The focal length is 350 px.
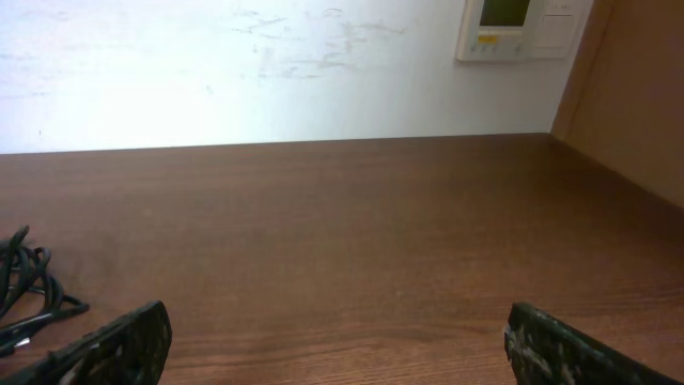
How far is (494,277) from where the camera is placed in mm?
355

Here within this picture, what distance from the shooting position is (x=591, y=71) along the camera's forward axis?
639 mm

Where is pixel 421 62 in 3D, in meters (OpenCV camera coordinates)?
(0.145, -0.225, 0.604)

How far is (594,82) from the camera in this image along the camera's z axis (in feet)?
2.074

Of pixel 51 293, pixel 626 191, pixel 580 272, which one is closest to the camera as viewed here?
pixel 51 293

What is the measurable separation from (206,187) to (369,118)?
0.314 m

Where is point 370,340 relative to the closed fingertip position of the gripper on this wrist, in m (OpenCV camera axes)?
(0.026, 0.089, 0.192)

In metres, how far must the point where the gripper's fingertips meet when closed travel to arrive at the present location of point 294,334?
0.215

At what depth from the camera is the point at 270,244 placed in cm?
38.8

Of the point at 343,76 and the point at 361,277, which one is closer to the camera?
the point at 361,277

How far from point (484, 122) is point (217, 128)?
511 millimetres

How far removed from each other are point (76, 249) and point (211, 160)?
23.3 centimetres

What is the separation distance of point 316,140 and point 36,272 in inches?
17.28

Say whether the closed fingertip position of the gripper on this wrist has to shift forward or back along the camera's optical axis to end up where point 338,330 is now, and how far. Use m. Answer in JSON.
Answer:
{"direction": "forward", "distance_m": 0.199}

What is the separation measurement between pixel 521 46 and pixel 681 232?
376 mm

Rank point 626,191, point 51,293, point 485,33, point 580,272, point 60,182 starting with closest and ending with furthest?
point 51,293 < point 580,272 < point 60,182 < point 626,191 < point 485,33

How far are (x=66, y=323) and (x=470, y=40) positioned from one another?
26.05 inches

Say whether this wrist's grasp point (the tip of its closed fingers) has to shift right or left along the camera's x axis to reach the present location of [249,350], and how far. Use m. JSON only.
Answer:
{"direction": "left", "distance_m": 0.071}

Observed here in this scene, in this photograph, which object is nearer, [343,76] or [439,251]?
[439,251]

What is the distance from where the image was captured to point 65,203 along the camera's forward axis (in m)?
0.442

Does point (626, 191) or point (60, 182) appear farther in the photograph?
point (626, 191)

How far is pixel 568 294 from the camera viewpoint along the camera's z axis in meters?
0.339

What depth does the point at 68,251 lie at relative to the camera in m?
0.365

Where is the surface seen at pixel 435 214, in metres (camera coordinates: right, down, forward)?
(0.126, 0.030, 0.451)

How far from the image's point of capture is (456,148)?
25.08 inches

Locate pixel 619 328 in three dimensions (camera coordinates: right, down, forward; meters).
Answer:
(0.250, 0.122, 0.305)

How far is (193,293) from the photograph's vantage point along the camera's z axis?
323mm
